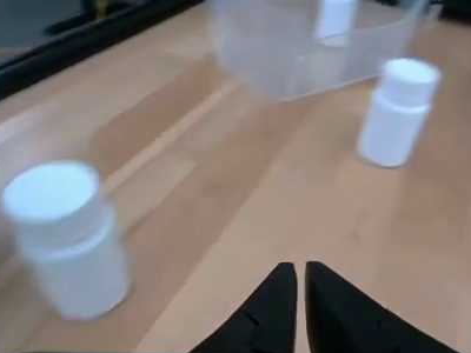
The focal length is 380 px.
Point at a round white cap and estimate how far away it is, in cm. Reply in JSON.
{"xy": [410, 78], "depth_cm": 25.5}
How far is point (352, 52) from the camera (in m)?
0.355
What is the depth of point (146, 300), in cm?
20.1
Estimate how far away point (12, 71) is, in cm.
33.1
